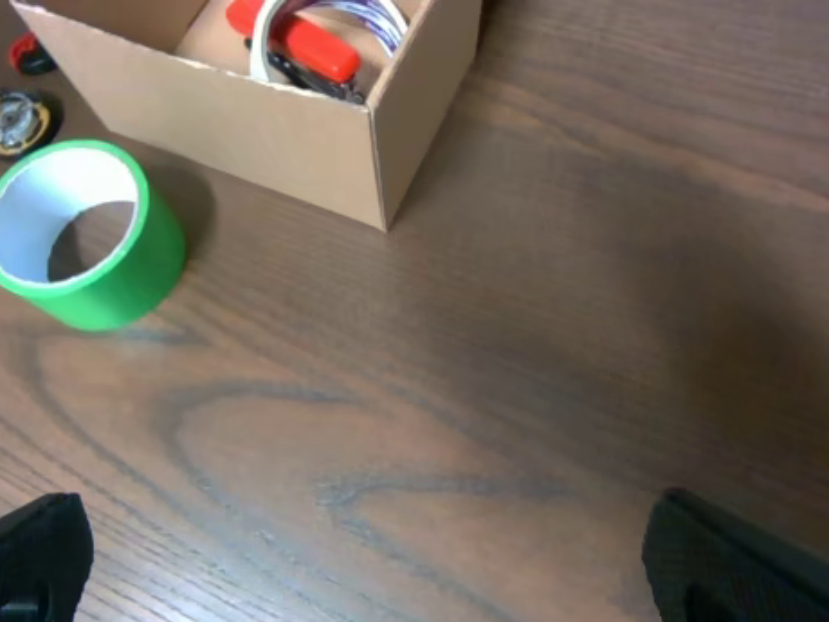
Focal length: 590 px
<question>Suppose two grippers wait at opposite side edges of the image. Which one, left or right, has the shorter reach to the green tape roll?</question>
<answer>left</answer>
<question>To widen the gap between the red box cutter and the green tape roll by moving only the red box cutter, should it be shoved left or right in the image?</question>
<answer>right</answer>
